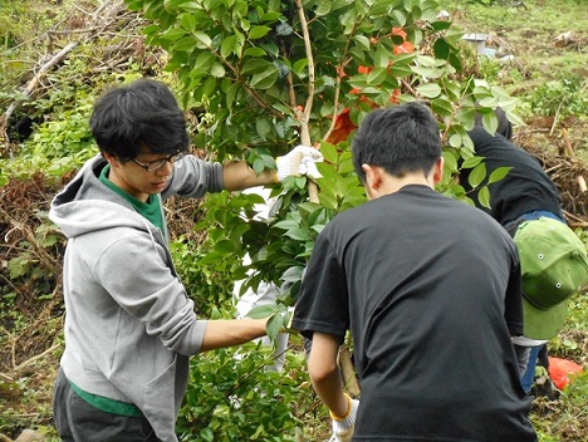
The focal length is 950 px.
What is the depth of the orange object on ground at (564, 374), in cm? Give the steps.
Opposite edges: (548, 370), (582, 370)
True size ≈ 18.4 cm
Size in the image = 582 - 548 = 34 px
Distance = focal length × true size / size in the image = 950 × 18.4 / 34 = 514.1 cm
